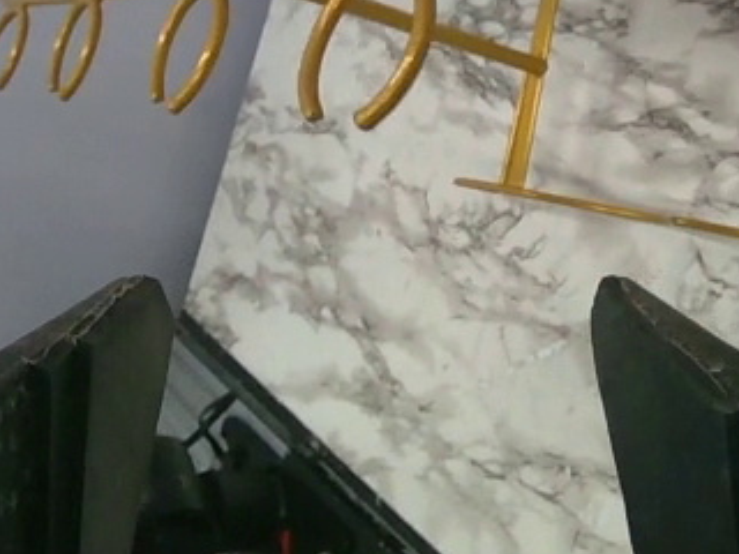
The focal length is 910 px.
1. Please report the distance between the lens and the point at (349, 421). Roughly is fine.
0.70 m
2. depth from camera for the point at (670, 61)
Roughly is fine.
0.50 m
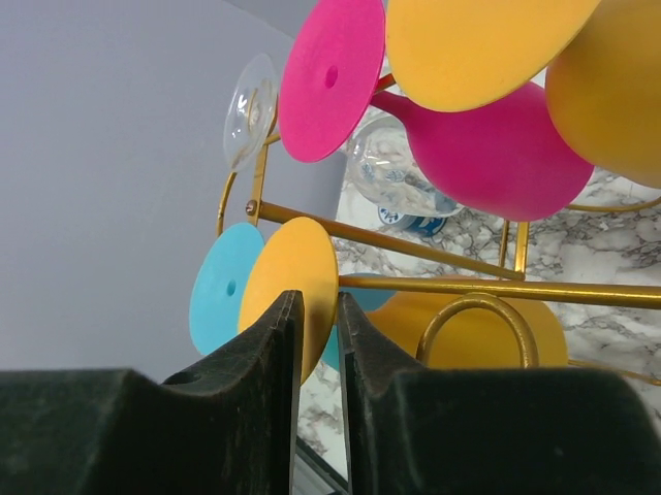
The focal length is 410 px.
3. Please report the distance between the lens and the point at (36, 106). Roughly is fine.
0.55 m
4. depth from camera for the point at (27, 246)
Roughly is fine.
0.55 m
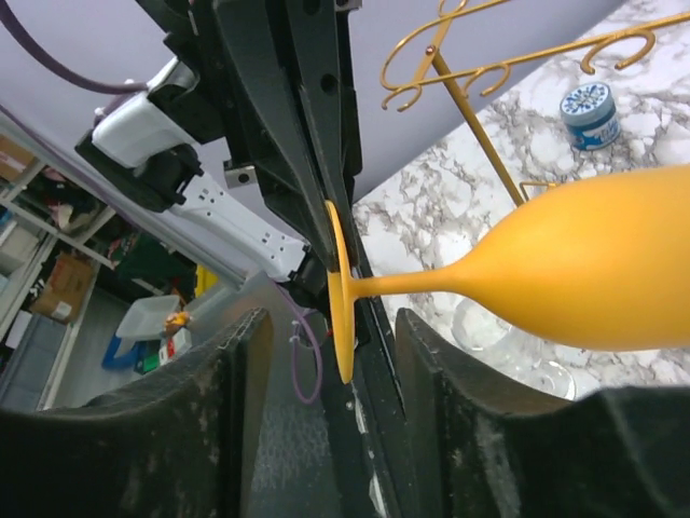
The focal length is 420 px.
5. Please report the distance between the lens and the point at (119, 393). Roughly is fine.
0.08 m
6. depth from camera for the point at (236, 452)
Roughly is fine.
0.10 m
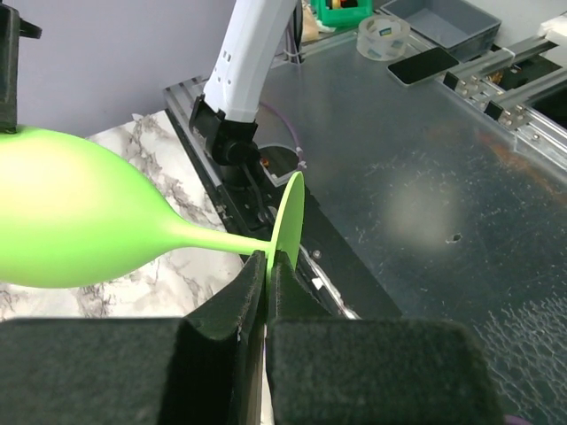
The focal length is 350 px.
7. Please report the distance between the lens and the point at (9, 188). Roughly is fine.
0.15 m
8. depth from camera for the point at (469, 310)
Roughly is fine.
0.44 m
